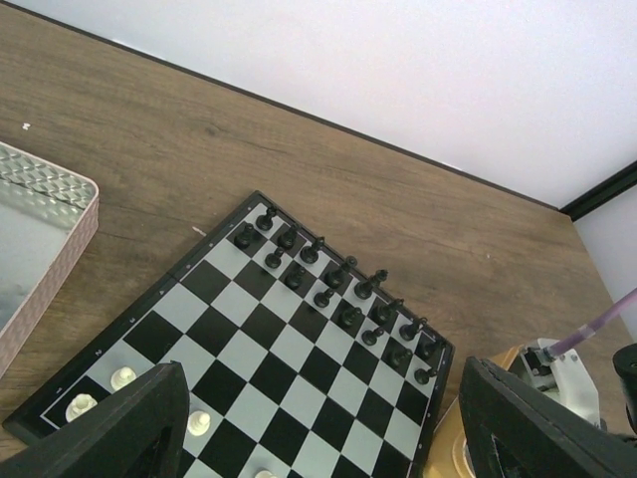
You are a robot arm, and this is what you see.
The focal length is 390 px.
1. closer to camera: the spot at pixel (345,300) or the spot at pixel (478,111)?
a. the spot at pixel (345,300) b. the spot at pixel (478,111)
a. the spot at pixel (345,300)
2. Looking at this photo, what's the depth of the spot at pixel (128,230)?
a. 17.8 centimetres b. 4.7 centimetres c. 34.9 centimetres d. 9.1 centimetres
c. 34.9 centimetres
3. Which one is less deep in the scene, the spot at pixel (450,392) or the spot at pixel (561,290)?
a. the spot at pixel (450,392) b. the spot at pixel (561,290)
a. the spot at pixel (450,392)
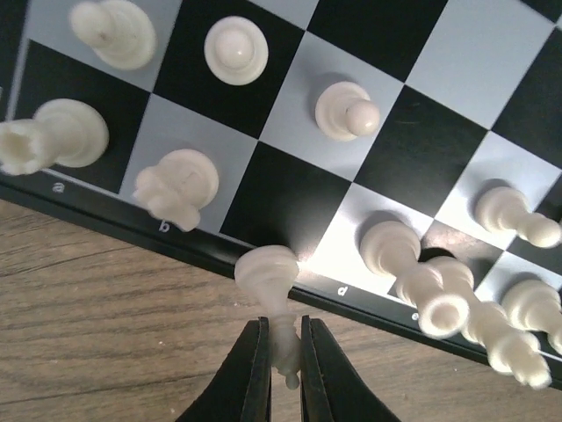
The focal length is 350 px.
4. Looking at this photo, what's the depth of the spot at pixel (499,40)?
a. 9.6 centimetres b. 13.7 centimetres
a. 9.6 centimetres
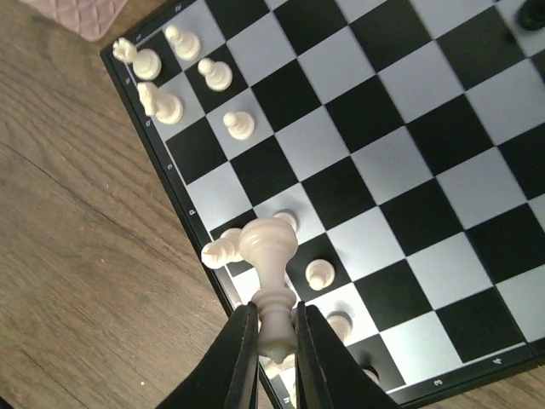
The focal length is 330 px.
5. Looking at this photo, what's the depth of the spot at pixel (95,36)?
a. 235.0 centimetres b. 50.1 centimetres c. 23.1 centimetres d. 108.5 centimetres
c. 23.1 centimetres
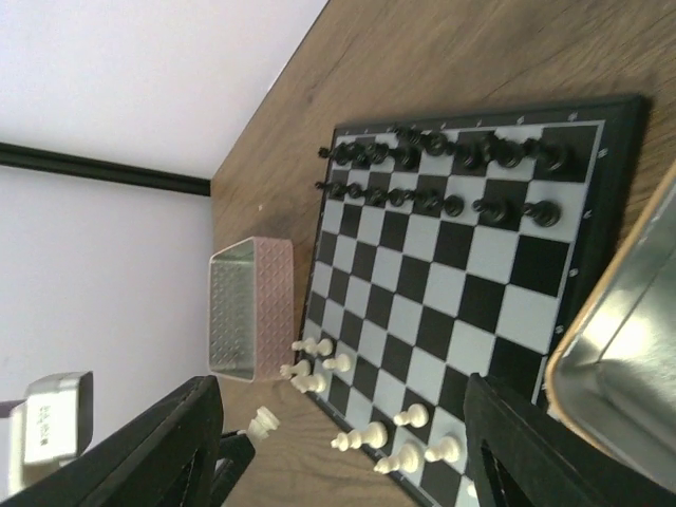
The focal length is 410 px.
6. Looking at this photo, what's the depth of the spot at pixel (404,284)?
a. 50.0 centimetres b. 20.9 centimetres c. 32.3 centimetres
c. 32.3 centimetres
